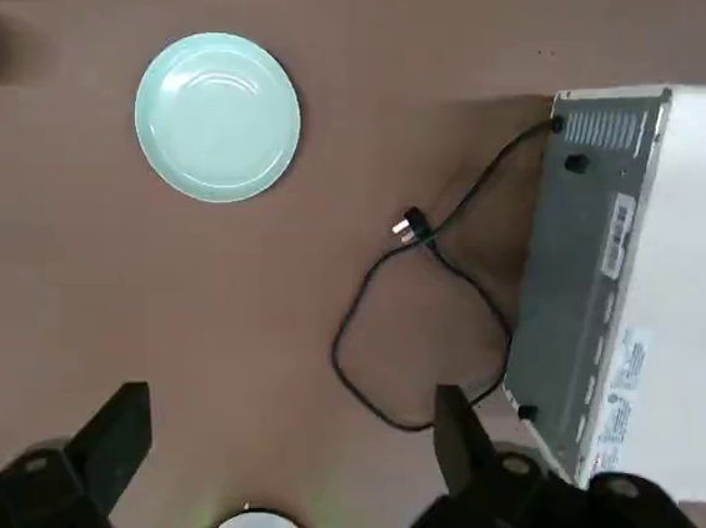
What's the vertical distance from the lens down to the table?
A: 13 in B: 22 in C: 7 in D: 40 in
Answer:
B
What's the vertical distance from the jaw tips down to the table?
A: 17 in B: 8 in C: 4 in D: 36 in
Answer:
A
